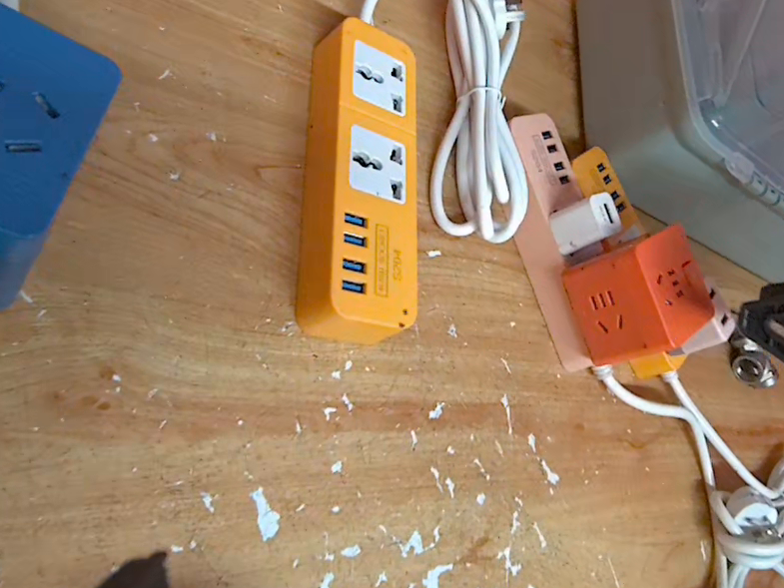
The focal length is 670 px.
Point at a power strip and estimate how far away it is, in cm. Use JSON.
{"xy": [360, 171], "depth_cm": 33.4}
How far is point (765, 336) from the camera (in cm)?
36.9
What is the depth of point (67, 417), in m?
0.241
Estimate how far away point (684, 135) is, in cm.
45.2
